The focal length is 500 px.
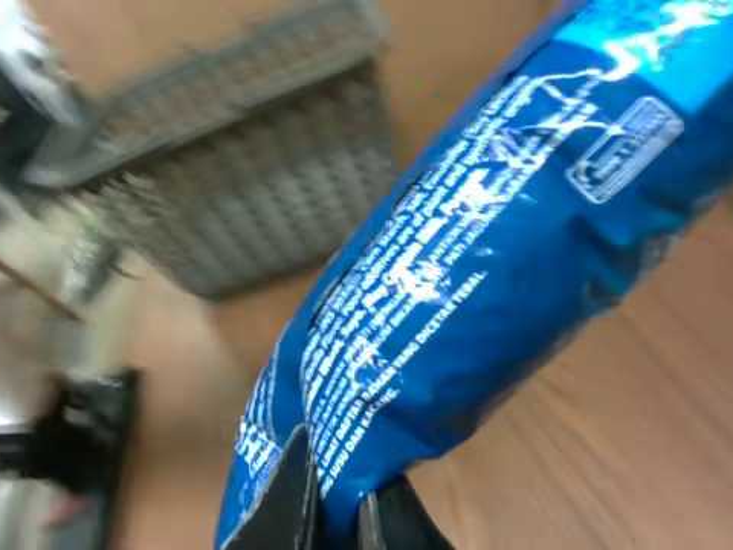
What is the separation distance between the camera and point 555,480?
0.420m

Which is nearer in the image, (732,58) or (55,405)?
(732,58)

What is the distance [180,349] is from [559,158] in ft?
2.229

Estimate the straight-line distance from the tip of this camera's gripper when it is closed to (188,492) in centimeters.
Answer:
49.5

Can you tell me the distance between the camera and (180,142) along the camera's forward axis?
49.5cm

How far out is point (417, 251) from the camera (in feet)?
0.255

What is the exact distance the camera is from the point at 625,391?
1.492ft

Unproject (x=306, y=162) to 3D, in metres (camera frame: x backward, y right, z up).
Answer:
(-0.562, -0.069, 0.128)

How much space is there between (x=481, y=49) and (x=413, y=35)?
13.6cm

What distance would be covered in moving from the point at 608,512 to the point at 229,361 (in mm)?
440

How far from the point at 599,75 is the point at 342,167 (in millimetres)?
522

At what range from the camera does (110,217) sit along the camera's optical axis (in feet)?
1.813

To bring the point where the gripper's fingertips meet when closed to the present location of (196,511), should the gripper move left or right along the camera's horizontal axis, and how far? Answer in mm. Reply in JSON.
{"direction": "left", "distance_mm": 168}

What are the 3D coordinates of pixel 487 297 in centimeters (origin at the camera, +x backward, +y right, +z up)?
(-7.2, 1.7, -0.3)

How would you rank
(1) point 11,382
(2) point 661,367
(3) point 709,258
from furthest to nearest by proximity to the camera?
(3) point 709,258 > (2) point 661,367 > (1) point 11,382

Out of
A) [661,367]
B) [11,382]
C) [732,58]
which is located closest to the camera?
[732,58]

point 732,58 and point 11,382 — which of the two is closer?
point 732,58

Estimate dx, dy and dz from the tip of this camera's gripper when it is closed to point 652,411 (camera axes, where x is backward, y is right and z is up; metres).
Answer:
(-0.341, 0.250, -0.083)

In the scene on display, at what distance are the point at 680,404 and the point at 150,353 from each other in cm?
62.7

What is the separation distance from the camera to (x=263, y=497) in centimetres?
6.6

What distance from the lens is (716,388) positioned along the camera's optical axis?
1.424 ft

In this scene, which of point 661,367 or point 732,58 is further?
point 661,367

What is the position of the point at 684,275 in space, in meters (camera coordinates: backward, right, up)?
(-0.521, 0.324, -0.001)

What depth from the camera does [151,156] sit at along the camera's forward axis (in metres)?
0.507

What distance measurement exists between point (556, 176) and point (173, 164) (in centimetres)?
51.9

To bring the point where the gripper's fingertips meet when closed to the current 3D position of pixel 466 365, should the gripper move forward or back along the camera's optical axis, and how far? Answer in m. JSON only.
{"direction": "back", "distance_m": 0.021}

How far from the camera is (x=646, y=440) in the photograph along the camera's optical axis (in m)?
0.420
